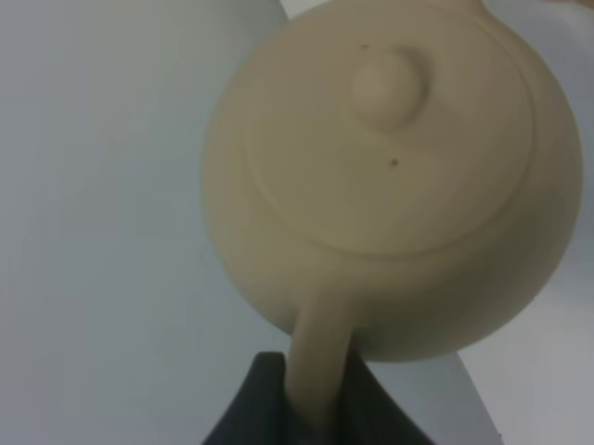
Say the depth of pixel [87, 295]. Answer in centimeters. About 33.7 cm.
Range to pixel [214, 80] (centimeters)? I'd say 33.9 cm.
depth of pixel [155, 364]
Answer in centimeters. Close to 34.5 cm.
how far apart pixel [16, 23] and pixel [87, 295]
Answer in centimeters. My estimate is 16.1 cm.
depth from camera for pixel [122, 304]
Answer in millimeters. Maybe 340 mm.
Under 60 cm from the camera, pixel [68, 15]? yes
